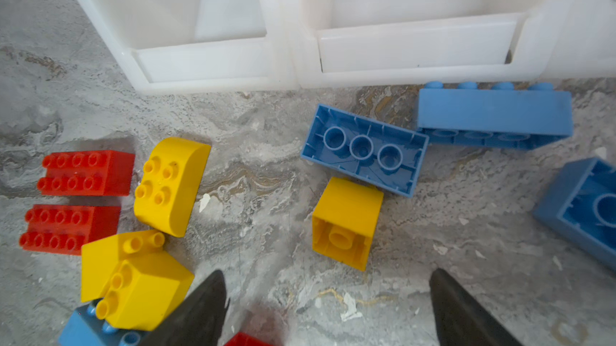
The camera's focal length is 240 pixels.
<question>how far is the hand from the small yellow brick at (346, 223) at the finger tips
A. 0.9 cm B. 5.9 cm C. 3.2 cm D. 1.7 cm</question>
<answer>C</answer>
